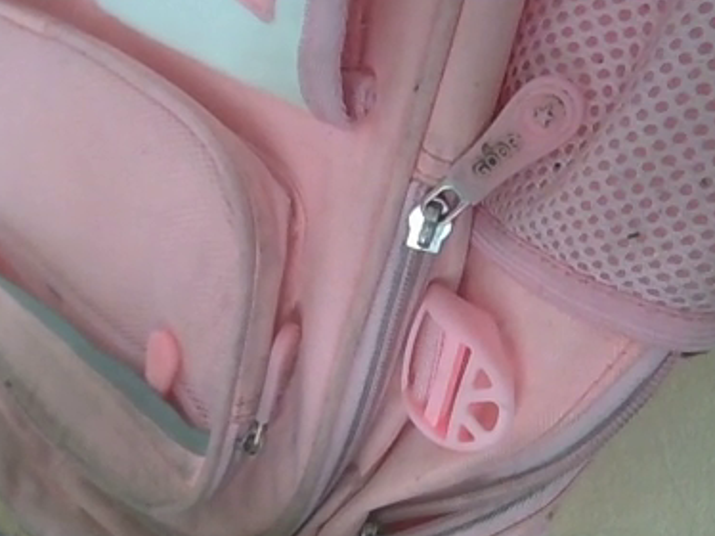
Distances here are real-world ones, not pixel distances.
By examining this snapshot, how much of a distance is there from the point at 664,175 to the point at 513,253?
30mm

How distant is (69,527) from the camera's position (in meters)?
0.272

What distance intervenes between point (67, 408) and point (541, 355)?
0.616ft

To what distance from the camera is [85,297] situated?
0.809 feet

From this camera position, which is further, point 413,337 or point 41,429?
point 41,429

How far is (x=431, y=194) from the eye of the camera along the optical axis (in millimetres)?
138

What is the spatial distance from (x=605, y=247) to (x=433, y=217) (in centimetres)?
3.0

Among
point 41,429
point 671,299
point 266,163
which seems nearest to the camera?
point 671,299

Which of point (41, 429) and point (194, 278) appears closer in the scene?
point (194, 278)

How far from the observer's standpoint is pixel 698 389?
0.181 meters

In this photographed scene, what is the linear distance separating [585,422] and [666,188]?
1.68 inches

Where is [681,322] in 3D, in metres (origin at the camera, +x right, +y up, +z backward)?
(0.053, -0.009, -0.126)

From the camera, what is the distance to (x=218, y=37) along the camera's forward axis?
6.48 inches

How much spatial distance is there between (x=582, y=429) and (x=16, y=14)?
212mm

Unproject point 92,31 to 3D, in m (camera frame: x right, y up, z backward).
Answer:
(-0.079, 0.070, -0.221)

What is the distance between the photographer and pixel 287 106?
0.163 meters

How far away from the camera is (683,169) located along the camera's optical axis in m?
0.118

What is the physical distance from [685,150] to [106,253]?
0.561 ft

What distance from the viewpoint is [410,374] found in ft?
0.502

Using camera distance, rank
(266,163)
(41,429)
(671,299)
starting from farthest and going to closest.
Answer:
(41,429) → (266,163) → (671,299)

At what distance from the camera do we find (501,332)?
0.470ft

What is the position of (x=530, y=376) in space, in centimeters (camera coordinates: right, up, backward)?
(3.2, -2.0, -13.9)

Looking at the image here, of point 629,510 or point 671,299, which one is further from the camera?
point 629,510
